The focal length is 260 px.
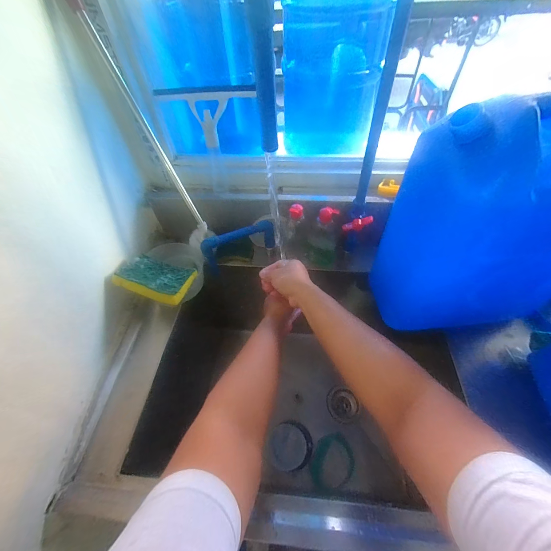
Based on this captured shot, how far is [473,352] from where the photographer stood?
557mm

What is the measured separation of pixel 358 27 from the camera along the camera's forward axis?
1.894 ft

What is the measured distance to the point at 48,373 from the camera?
0.40 m

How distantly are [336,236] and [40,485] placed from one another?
68.6 cm

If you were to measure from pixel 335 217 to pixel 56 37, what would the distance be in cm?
58.9

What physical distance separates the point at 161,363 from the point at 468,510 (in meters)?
0.54

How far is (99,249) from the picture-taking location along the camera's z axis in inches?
20.41

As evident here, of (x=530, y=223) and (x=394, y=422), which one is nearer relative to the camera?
(x=394, y=422)

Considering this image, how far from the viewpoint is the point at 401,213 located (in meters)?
0.46

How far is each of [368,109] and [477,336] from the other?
598 millimetres

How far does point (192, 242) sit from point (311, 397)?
23.14 inches

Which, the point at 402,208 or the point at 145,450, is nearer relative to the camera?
the point at 402,208

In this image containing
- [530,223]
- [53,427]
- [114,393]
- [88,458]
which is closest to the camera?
[530,223]

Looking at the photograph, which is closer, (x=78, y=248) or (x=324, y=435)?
(x=78, y=248)

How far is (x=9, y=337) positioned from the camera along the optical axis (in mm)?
336

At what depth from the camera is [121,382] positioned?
1.752ft

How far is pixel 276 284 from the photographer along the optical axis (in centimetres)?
46.2

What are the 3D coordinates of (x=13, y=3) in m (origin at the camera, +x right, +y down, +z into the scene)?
(-0.352, -0.365, 0.354)

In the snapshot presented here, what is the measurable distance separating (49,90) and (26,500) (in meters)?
0.60

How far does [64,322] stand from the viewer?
43.2 cm

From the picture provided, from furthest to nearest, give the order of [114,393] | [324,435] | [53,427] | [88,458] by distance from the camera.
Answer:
[324,435], [114,393], [88,458], [53,427]

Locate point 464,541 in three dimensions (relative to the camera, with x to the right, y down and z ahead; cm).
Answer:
(13.6, 19.2, 19.1)

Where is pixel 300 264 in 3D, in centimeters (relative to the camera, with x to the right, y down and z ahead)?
(4.7, -2.1, 49.2)
